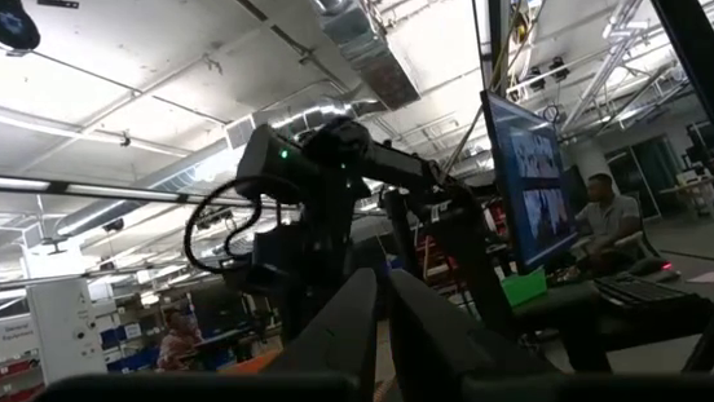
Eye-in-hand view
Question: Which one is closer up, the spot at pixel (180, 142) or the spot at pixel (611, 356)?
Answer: the spot at pixel (611, 356)

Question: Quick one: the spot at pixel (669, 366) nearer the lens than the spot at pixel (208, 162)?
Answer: yep

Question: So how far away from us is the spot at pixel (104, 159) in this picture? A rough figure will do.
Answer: about 3.5 metres

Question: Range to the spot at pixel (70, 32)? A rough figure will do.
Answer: about 2.2 metres

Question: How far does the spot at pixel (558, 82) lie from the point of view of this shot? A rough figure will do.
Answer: about 4.8 metres

